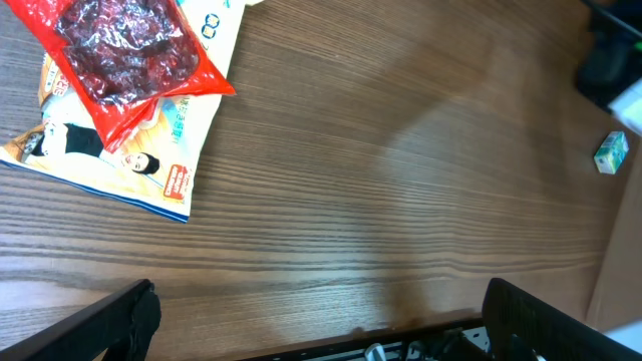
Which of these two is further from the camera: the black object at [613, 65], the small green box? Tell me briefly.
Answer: I'd go with the small green box.
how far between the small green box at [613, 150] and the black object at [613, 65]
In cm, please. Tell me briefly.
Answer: Close to 41.0 centimeters.
